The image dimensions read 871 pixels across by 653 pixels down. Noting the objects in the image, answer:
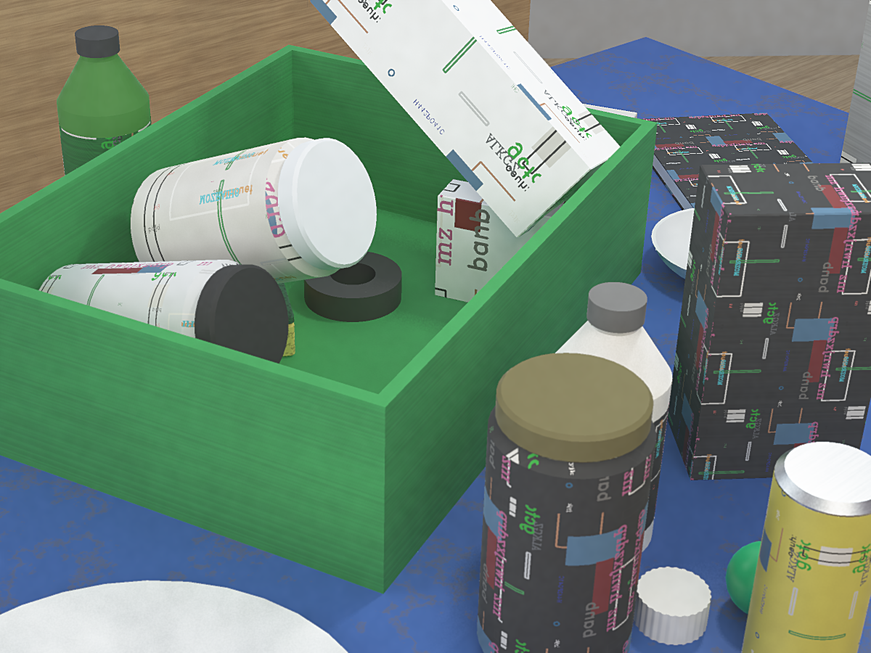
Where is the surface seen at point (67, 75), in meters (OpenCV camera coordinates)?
(-0.323, -0.220, 1.298)

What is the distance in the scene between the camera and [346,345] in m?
0.991

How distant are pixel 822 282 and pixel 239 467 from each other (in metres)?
0.333

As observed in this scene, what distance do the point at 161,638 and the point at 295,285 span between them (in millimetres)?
371

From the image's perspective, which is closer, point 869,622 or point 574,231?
point 869,622

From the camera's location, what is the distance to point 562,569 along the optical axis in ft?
2.238

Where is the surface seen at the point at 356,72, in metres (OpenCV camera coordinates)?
(-0.059, -0.191, 1.115)

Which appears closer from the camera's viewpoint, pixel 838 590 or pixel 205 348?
pixel 838 590

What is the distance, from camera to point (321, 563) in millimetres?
796

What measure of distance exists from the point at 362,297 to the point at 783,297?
1.014 ft

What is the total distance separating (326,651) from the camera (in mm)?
722

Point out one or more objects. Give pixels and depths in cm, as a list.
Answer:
- jar (260,210): 87.3 cm

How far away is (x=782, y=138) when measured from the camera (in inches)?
50.21

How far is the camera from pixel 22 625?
734 mm

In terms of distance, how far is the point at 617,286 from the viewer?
769 mm

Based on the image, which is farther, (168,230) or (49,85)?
(49,85)

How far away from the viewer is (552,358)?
0.703 meters

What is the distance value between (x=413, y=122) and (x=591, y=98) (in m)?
0.316
